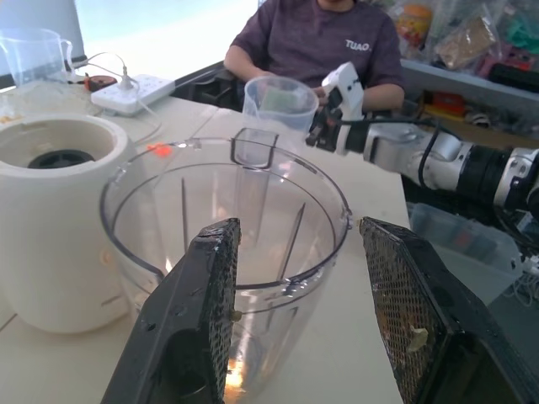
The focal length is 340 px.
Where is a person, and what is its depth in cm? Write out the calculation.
Position in the image: (329, 38)
Edges: (235, 37), (400, 61)
Size in the image = √((400 - 235)² + (61 - 37)²) = 167 px
True size ≈ 53.3 cm
Distance from the camera = focal length × true size / size in the image = 340 × 53.3 / 167 = 108.5 cm
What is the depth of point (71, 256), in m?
0.243
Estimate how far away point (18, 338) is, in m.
0.280
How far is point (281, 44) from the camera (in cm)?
105.1
